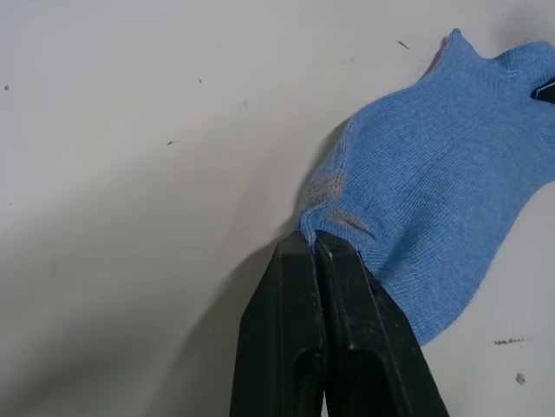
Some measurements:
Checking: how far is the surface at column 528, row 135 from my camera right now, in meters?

The surface at column 528, row 135 sits about 0.168m away.

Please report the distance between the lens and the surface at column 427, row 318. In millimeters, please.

Around 97mm.

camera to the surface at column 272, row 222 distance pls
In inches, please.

Close to 4.3in.

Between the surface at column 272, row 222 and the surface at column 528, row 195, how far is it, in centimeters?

I'd say 12.2cm.

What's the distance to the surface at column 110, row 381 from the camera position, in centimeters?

7.9cm or so.

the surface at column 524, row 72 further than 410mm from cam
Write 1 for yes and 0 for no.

0

